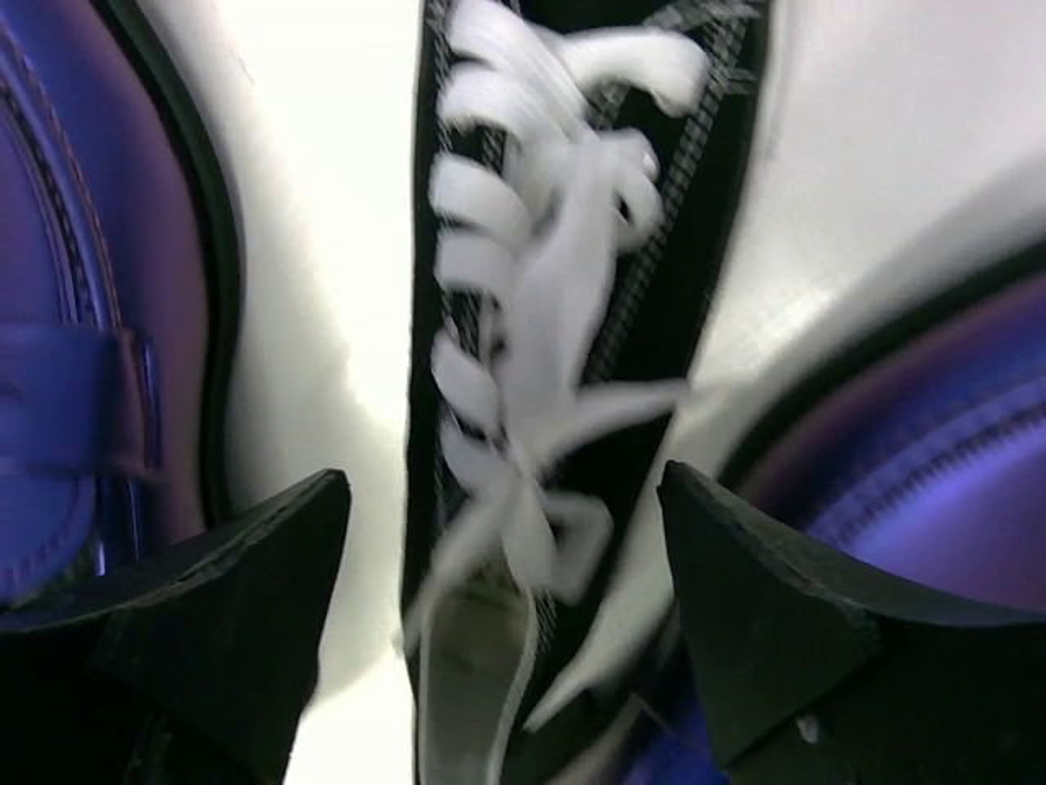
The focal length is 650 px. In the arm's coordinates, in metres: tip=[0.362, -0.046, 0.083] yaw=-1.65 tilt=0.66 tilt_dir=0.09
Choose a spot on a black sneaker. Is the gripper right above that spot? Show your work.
Black sneaker: at (572, 257)
Spot straight below the gripper: (503, 480)
Offset right in the image ~ 0.017 m
Offset up in the image ~ 0.051 m
Image right, in the arm's axes = (cos(yaw), sin(yaw)) = (cos(-1.65), sin(-1.65)) = (-0.079, -0.997)
Image up, in the arm's axes = (-sin(yaw), cos(yaw)) = (0.997, -0.079)
Move = offset right * image right + offset up * image up = 0.017 * (-0.079, -0.997) + 0.051 * (0.997, -0.079) = (0.050, -0.021) m
New position = tip + move = (0.362, -0.046) + (0.050, -0.021) = (0.412, -0.067) m
Length of the move = sqrt(0.050**2 + (-0.021)**2) = 0.054 m
Lined up (within 0.02 m)? 0.054 >= 0.02, so no
